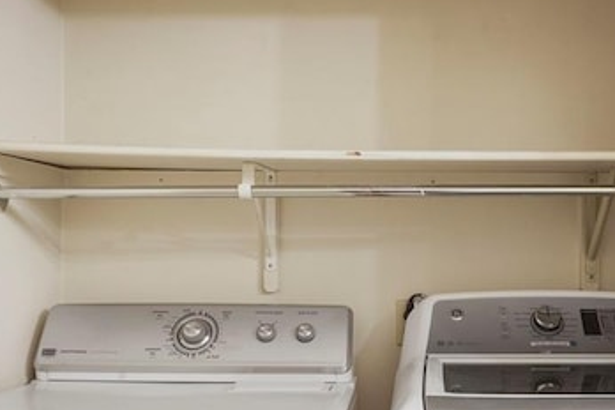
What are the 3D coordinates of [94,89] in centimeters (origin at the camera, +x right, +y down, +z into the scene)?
(-56, -30, 182)

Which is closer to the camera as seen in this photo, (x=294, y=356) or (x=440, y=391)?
(x=440, y=391)

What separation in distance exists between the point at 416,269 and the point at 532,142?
0.46m

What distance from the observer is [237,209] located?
68.4 inches

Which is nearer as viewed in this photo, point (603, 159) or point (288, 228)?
point (603, 159)

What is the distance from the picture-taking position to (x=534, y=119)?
1652 millimetres

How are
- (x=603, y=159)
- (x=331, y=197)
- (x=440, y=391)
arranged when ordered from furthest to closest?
(x=331, y=197), (x=603, y=159), (x=440, y=391)

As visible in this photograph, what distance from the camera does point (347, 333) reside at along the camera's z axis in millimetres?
1454

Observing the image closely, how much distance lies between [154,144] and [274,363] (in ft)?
2.33

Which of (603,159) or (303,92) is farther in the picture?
(303,92)

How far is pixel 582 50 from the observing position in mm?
1651

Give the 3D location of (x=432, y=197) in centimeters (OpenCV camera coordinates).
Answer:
(31, -2, 154)

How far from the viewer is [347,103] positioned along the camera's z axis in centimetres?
172

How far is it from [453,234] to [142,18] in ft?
3.33

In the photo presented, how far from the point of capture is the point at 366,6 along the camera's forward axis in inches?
68.3

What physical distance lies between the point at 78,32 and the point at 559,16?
1284mm

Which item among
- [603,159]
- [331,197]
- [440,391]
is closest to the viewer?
[440,391]

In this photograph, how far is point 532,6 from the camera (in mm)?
1679

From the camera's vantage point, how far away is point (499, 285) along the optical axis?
1628mm

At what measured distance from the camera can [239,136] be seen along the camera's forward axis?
5.75ft

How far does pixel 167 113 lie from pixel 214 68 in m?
0.18

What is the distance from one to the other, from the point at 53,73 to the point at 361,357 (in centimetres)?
110

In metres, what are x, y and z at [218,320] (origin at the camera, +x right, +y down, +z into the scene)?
(-0.20, 0.27, 1.50)
